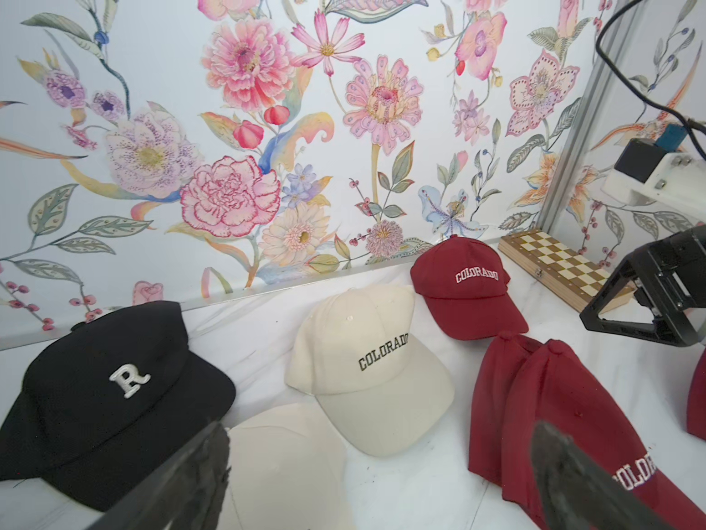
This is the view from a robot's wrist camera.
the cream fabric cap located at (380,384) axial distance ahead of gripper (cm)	23.4
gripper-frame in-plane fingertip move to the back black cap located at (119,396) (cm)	left 29.1, down 18.6
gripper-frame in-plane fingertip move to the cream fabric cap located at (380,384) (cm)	left 0.1, down 22.6
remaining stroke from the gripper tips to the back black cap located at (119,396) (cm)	18.1
